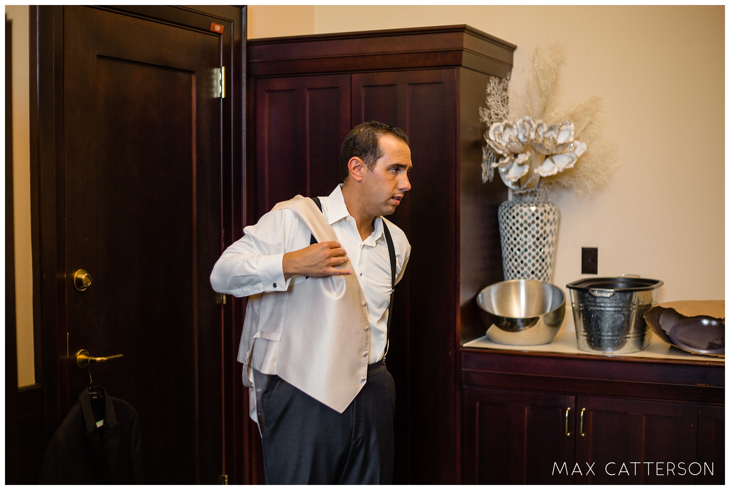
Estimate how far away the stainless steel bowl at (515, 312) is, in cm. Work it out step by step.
Endpoints: (476, 301), (565, 301)
Actual size ~ 38.3 cm
Size in pixels = 565 - 476 = 89 px
Focal length ~ 640 px
Depth = focal length * actual size / size in pixels = 640 * 38.3 / 89 = 275.4 cm
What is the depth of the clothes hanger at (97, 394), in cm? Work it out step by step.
Endpoints: (89, 367), (96, 426)
Actual size ~ 20.3 cm
Size in pixels = sqrt((96 - 89)**2 + (426 - 367)**2) = 59 px
Depth = focal length * actual size / size in pixels = 640 * 20.3 / 59 = 220.2 cm
